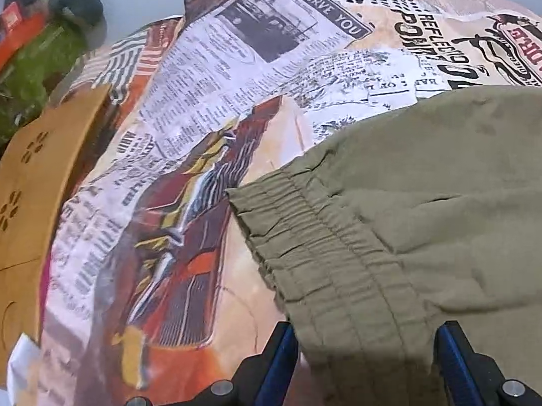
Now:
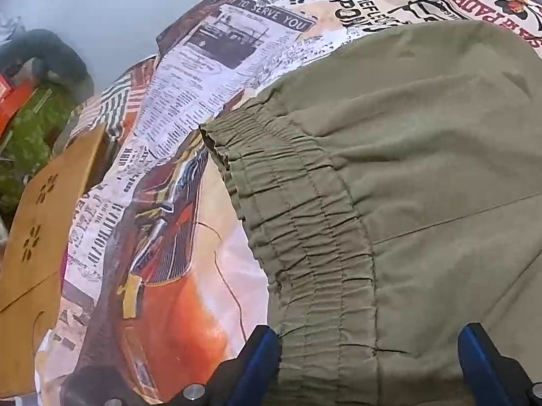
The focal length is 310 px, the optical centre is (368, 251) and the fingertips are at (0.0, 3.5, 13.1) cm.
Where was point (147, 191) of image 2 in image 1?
[152, 210]
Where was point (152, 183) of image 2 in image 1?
[159, 200]
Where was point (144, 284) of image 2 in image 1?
[148, 345]
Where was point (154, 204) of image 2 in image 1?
[159, 230]
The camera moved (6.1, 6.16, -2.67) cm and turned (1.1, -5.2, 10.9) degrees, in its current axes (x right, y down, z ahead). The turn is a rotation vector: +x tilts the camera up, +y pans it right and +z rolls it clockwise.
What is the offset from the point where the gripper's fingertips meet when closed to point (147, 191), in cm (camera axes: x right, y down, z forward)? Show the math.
Same point in image 1: (152, 210)
Lens distortion: too large to triangulate
Estimated depth ≈ 24.4 cm
Right of the camera ≈ -21.9 cm
Down from the camera ≈ -5.9 cm
From the fingertips = (right, down, depth) - fingertips = (-21.9, -5.9, 24.4) - (0.0, 3.5, 13.1) = (-21.9, -9.4, 11.3) cm
If I closed now, would that point be between the fingertips? no
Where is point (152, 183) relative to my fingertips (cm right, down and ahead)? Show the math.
Same point in image 1: (159, 200)
Lens distortion: too large to triangulate
Estimated depth ≈ 25.1 cm
Right of the camera ≈ -21.8 cm
Down from the camera ≈ -6.8 cm
From the fingertips = (right, down, depth) - fingertips = (-21.8, -6.8, 25.1) - (0.0, 3.5, 13.1) = (-21.8, -10.3, 12.0) cm
If I closed now, would that point be between the fingertips? no
